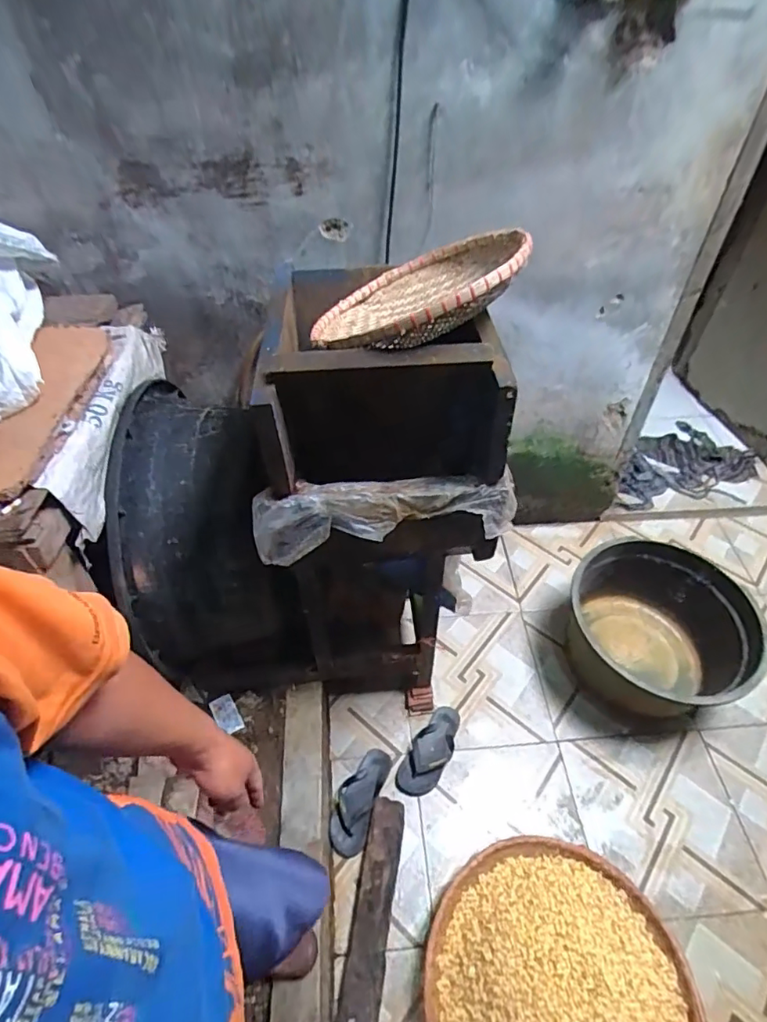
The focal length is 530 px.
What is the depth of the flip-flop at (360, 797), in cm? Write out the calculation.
Opposite edges: (376, 748), (339, 856)
True span ~ 29.1 cm
Span in the image = sqrt((376 - 339)**2 + (856 - 748)**2) = 114 px
Depth = focal length * true span / span in the image = 530 * 29.1 / 114 = 135.3 cm
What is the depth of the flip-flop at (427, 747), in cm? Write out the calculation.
Opposite edges: (453, 708), (407, 796)
True span ~ 27.1 cm
Span in the image = sqrt((453 - 407)**2 + (796 - 708)**2) = 99 px
Depth = focal length * true span / span in the image = 530 * 27.1 / 99 = 145.1 cm
